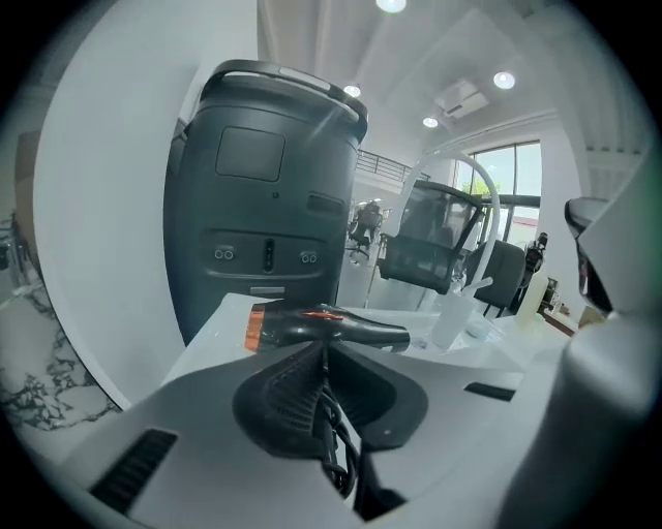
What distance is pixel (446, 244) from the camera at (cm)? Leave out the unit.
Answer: 82.2
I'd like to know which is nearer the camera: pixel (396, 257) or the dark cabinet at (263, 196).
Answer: dark cabinet at (263, 196)
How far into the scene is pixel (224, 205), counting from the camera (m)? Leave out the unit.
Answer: 0.320
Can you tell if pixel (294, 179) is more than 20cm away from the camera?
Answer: yes
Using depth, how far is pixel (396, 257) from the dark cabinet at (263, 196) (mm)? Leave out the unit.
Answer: 829
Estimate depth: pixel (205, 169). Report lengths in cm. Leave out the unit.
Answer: 27.6
